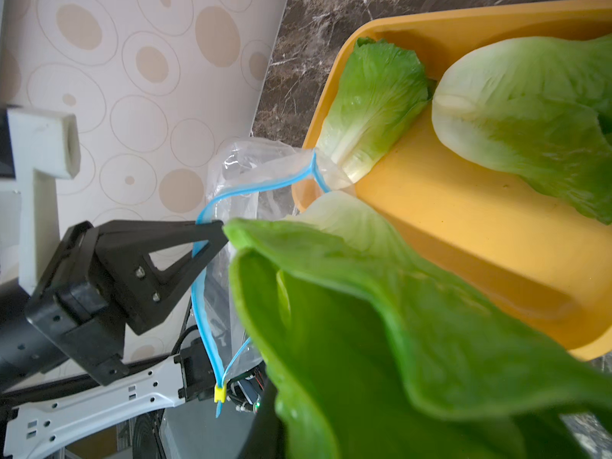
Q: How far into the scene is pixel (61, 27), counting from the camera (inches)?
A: 15.9 inches
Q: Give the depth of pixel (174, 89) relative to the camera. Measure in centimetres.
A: 54.1 centimetres
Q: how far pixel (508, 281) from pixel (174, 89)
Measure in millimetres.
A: 649 millimetres
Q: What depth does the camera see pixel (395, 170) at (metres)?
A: 0.357 metres
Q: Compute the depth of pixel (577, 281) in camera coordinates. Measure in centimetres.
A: 23.5 centimetres
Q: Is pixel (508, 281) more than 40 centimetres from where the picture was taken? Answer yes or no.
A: No
